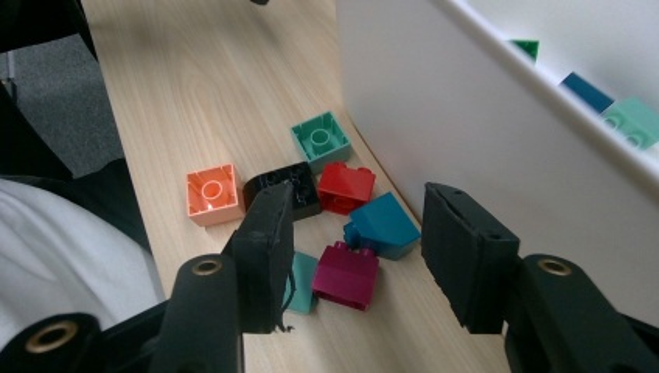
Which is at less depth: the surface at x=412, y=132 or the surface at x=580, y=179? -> the surface at x=580, y=179
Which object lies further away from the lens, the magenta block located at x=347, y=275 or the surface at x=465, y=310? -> the magenta block located at x=347, y=275
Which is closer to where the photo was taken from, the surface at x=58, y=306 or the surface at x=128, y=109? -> the surface at x=58, y=306
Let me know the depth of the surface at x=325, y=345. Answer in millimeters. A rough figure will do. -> 191 mm
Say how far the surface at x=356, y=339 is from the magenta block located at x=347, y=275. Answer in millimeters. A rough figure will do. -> 43 mm
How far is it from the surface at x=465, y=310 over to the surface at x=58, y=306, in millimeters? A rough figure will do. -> 251 mm
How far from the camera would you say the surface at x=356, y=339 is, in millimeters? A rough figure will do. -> 192 mm
